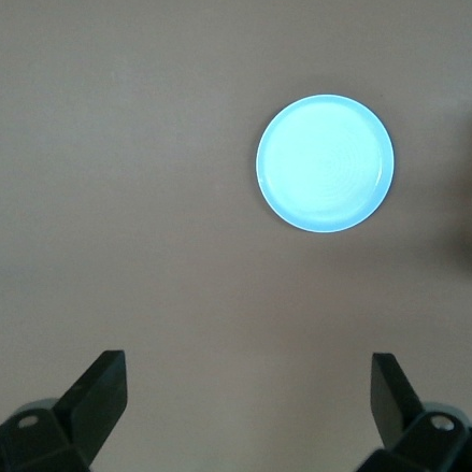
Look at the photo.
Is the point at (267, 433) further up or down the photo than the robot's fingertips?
Down.

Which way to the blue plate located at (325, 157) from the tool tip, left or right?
Right.

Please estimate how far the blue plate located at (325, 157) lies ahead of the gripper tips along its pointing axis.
42.8 cm.

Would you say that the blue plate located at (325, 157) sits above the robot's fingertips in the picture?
Yes.

